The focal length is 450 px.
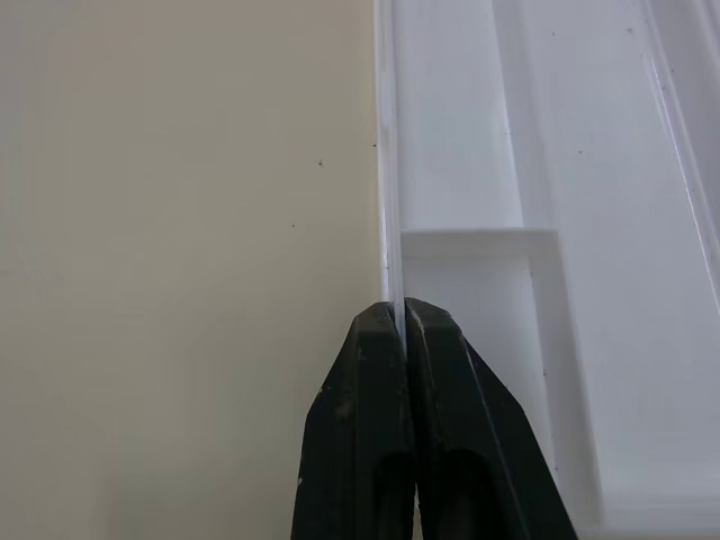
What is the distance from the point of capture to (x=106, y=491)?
8.9cm

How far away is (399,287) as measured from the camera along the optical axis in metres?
0.102

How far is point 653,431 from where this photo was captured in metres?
0.097

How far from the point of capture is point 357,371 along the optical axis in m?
0.068

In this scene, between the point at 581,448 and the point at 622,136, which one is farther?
the point at 622,136

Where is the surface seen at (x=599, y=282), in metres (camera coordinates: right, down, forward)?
(0.059, 0.003, 0.107)

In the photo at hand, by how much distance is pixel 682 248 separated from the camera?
0.110 metres

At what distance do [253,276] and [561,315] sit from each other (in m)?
0.073

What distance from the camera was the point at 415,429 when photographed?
6.7 cm

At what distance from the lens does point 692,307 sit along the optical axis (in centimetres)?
10.6

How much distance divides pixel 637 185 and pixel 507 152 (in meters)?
0.035

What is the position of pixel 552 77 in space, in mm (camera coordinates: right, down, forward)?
(55, -54, 122)

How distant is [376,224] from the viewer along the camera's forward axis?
10.6cm

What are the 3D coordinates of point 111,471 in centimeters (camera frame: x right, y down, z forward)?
(-5.0, 4.1, 9.0)

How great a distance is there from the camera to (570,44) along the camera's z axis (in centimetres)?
12.4

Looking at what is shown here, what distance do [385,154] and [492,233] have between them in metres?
0.033

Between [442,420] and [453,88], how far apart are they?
9.1 cm

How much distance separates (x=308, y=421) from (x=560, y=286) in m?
0.073

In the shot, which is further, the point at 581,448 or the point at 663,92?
the point at 663,92

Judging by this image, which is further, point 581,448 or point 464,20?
point 464,20

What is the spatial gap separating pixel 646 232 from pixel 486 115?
0.166 feet
